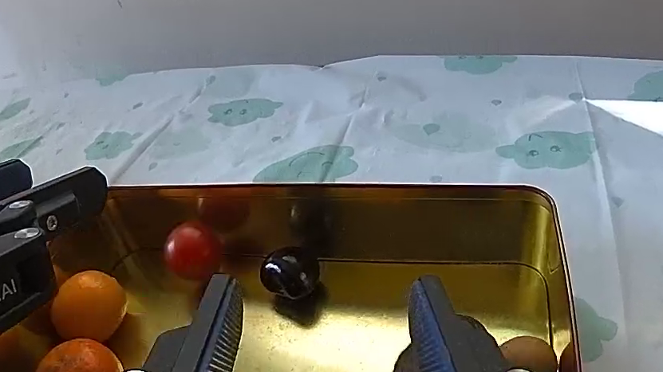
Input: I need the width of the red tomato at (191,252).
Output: The physical width of the red tomato at (191,252) comes out to 30 mm.
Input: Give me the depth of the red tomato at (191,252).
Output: From the viewpoint of this photo, the red tomato at (191,252) is 238 mm away.
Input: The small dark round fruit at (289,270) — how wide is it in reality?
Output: The span of the small dark round fruit at (289,270) from edge to edge is 27 mm.
